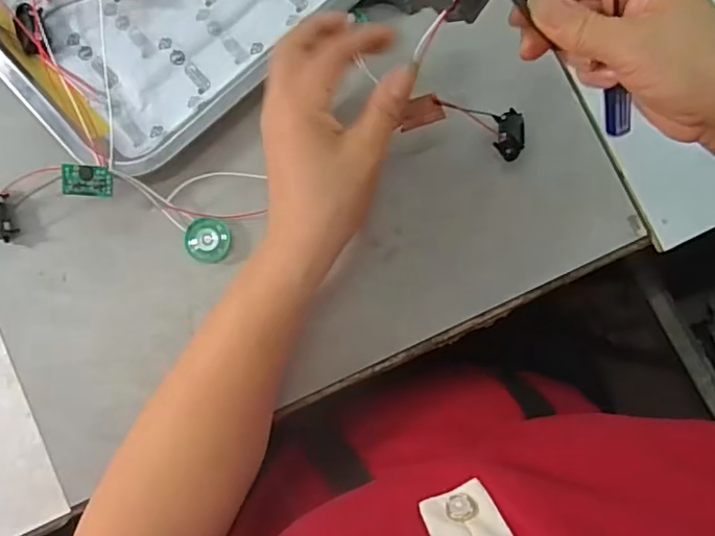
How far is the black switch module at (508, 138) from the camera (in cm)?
39.2
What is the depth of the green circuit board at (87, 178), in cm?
37.1
